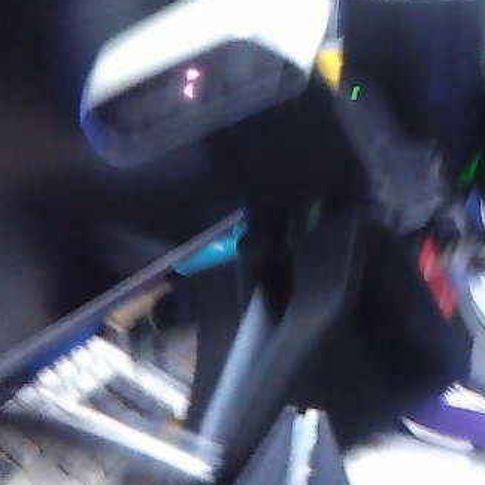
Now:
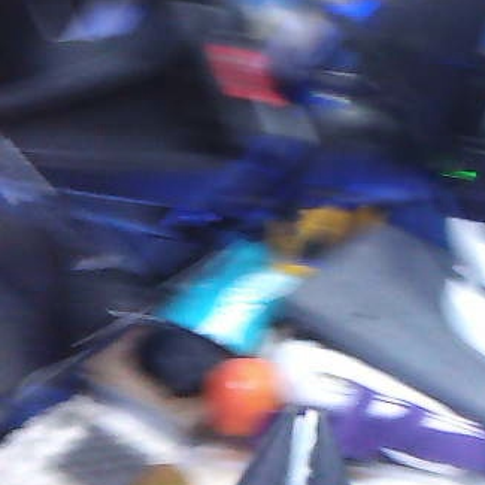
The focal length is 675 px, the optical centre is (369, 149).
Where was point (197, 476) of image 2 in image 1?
hidden
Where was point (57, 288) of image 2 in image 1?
[85, 238]
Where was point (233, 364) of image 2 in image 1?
hidden
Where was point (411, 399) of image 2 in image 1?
hidden
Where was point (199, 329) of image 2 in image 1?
hidden
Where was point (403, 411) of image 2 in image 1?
hidden
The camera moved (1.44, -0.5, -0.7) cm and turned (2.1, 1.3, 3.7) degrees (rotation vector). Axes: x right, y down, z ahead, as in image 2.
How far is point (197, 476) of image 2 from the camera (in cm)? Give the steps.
Match in image 1: hidden, so can't triangulate
Depth ≈ 67.2 cm
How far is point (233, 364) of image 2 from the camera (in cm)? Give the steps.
Match in image 1: hidden, so can't triangulate
Depth ≈ 71.9 cm
